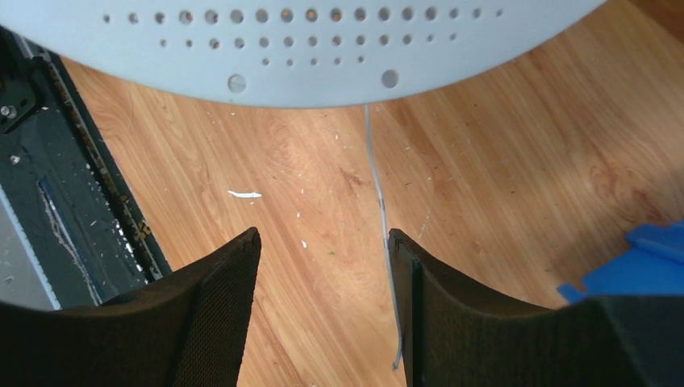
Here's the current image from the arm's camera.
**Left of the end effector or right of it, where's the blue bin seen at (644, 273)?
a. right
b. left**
a.

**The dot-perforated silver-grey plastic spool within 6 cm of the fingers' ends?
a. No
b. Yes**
a.

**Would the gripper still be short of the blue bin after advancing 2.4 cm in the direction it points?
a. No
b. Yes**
a.

